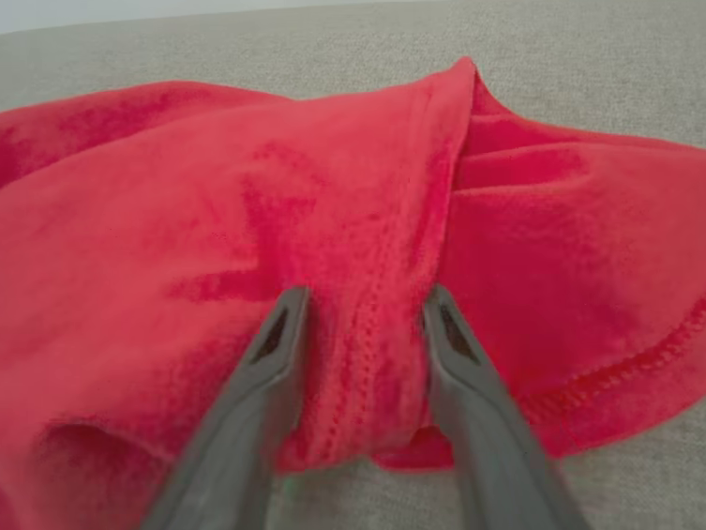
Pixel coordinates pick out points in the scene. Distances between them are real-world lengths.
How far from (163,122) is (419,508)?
0.162 m

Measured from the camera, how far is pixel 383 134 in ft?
0.473

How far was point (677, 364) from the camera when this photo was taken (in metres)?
0.109

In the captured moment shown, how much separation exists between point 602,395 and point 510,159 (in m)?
0.069

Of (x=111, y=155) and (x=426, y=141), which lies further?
(x=111, y=155)

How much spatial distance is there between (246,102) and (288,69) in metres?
0.071

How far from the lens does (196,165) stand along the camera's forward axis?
0.495 ft

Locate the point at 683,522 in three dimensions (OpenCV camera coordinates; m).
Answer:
(0.070, 0.055, 0.089)

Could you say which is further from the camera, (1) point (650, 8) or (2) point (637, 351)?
(1) point (650, 8)

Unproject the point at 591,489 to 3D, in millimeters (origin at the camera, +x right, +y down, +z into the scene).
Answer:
(53, 50, 97)

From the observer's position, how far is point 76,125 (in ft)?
0.601

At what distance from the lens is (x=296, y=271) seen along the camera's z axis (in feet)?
0.409

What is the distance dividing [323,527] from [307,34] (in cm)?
26.7

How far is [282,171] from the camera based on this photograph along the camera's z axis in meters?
0.142

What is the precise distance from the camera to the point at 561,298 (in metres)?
0.108

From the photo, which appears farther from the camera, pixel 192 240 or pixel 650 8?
pixel 650 8

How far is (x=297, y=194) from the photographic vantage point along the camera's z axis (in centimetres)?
13.6

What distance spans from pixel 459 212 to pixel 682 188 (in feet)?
0.194

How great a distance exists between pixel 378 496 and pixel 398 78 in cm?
18.1

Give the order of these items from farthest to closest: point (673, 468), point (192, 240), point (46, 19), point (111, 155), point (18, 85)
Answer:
1. point (46, 19)
2. point (18, 85)
3. point (111, 155)
4. point (192, 240)
5. point (673, 468)

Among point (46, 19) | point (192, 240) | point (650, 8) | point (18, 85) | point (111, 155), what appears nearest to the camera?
point (192, 240)

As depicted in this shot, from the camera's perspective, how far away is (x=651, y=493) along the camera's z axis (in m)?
0.093

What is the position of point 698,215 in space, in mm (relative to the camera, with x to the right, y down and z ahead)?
(90, -13, 114)
